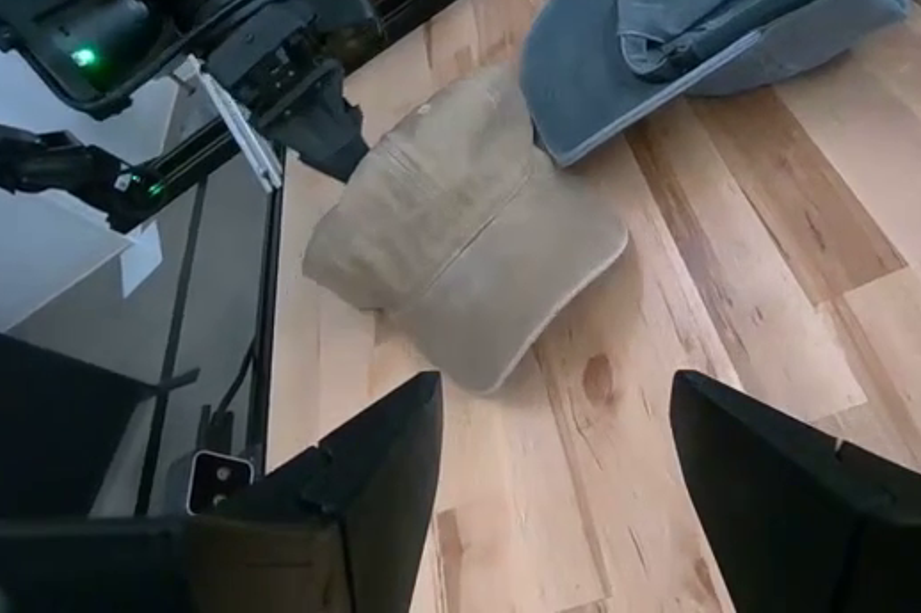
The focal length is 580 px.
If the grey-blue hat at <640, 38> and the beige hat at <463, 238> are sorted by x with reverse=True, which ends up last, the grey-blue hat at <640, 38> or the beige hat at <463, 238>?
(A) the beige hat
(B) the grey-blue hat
A
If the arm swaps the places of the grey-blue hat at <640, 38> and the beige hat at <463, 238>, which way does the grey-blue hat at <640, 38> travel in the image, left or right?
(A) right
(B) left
B
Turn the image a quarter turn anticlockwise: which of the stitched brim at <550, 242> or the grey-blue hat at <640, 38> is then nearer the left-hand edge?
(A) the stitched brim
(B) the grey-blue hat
B
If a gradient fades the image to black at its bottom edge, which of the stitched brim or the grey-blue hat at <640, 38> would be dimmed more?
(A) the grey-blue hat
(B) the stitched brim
B
